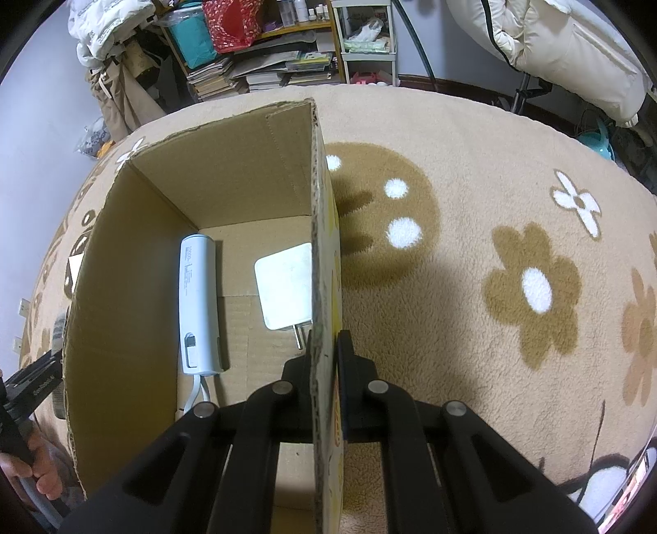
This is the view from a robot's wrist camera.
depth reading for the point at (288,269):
17 centimetres
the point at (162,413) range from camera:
15 centimetres
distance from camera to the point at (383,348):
16 centimetres
